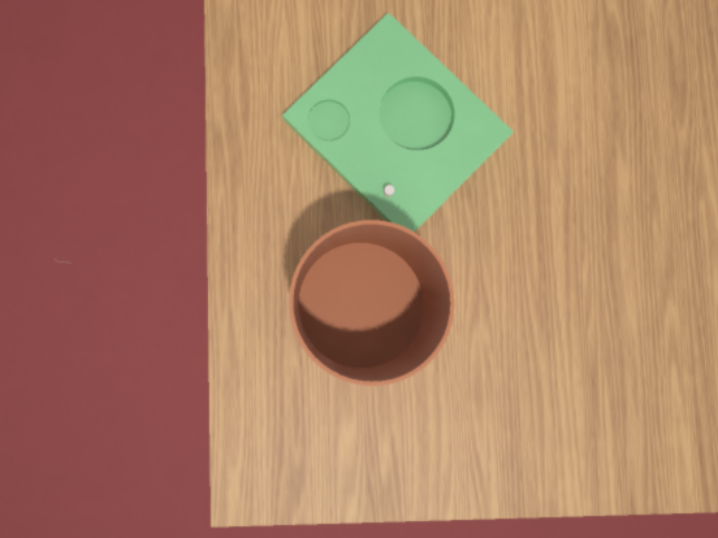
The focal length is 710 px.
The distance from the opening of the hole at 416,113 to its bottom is 1.0 centimetres.
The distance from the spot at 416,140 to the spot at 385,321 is 12.7 centimetres.
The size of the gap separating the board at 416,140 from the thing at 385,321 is 1.0 centimetres.
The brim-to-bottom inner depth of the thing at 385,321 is 8.4 centimetres.
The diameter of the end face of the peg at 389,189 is 0.6 centimetres.
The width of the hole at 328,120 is 2.9 centimetres.
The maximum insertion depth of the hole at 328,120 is 0.4 centimetres.
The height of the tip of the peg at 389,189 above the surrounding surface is 0.9 centimetres.
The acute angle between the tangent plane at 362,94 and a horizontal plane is 0 deg.
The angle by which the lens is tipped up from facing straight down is 6 deg.
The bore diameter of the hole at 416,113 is 5.2 centimetres.
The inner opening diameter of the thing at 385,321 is 8.7 centimetres.
